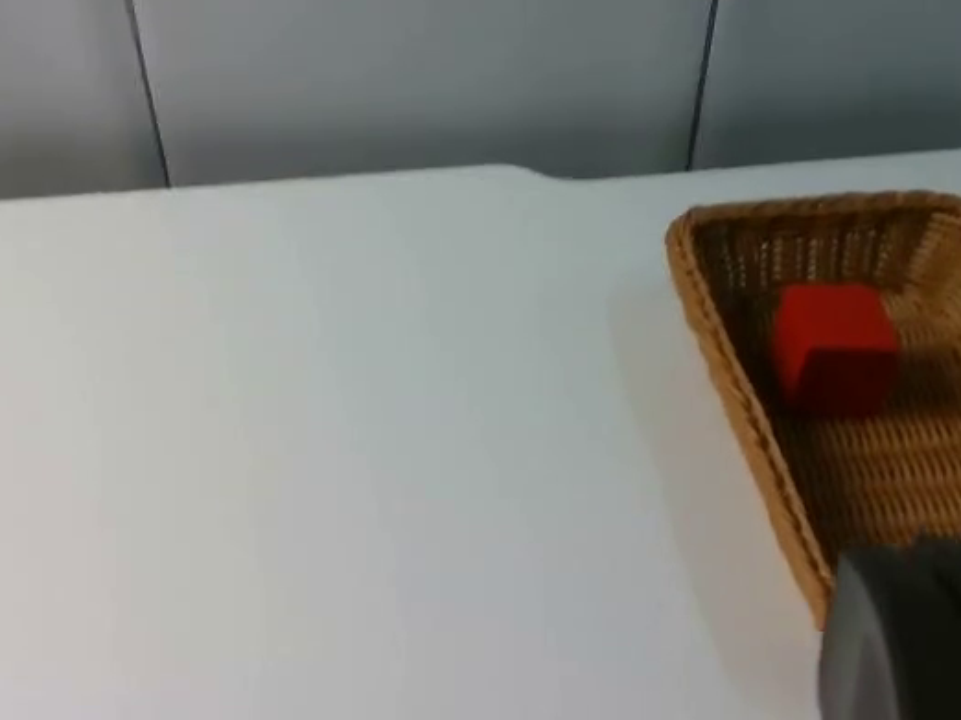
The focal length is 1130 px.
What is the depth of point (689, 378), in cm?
65.0
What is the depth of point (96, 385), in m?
0.646
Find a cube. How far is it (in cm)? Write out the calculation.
Location: (834, 348)
Endpoints: (836, 284), (836, 415)
Apparent size = 415 - 284 = 131 px
Physical size ≈ 7.1 cm
Depth = focal length * physical size / apparent size = 1130 * 7.1 / 131 = 61.2 cm
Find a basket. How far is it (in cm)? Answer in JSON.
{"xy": [945, 472], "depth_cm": 59.1}
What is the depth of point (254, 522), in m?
0.569
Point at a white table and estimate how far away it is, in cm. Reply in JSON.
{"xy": [262, 444], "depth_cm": 61.0}
